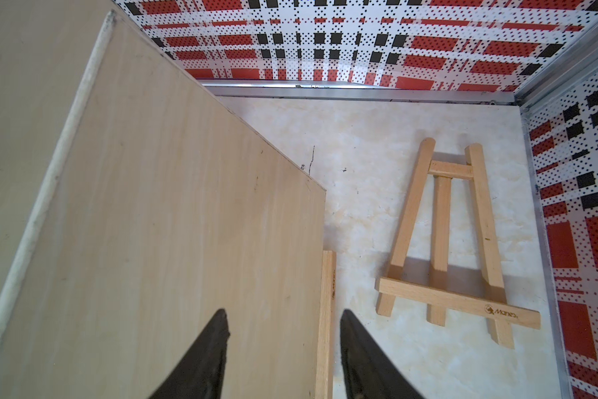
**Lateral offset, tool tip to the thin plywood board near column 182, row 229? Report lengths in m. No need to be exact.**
Left by 0.06 m

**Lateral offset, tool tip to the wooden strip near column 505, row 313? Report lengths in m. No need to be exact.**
Right by 0.29 m

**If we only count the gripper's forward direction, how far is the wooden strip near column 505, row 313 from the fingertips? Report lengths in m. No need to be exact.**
0.13 m

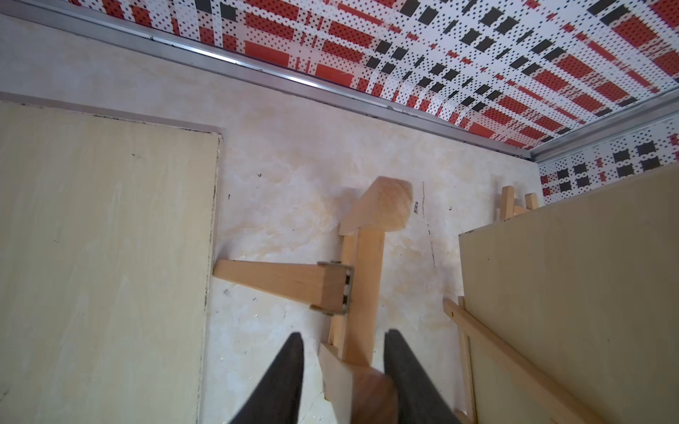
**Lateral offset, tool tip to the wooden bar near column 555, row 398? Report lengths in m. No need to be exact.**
Right by 0.16 m

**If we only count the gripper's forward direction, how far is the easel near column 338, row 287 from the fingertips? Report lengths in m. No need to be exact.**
0.02 m

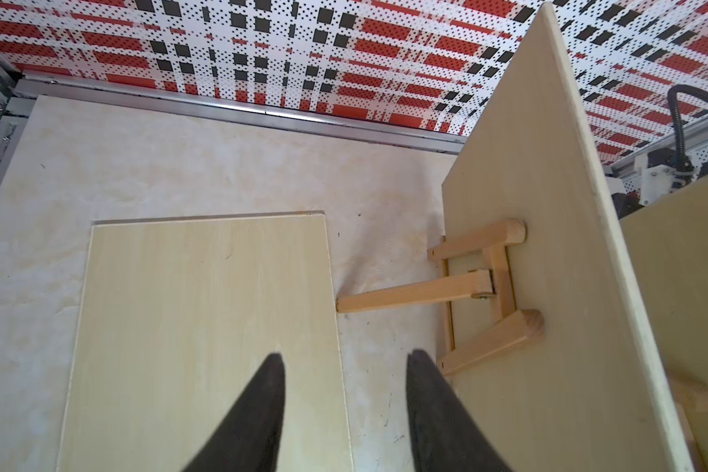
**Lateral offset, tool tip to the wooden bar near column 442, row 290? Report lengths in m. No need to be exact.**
Right by 0.09 m

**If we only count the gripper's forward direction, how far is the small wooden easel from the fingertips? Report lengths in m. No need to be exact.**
0.10 m

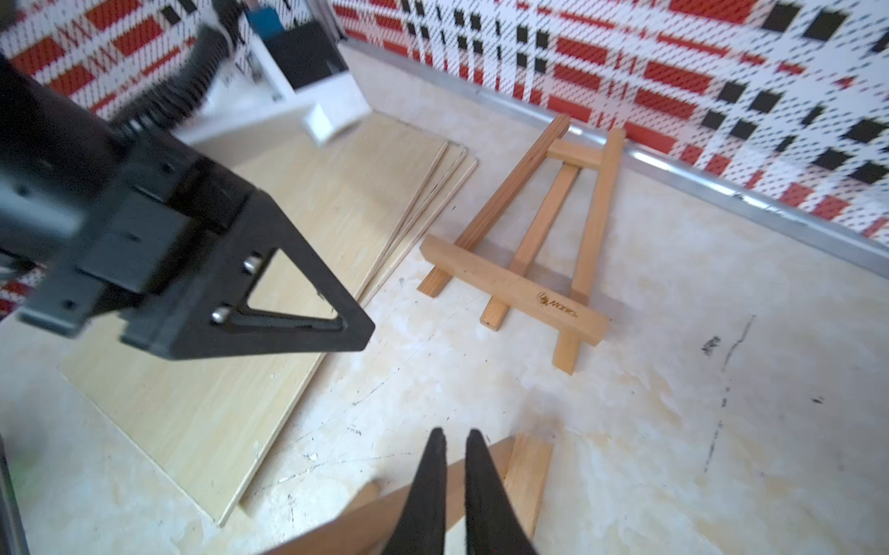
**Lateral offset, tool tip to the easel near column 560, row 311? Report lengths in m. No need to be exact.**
Right by 0.10 m

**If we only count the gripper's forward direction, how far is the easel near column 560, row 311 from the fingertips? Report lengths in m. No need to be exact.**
0.17 m

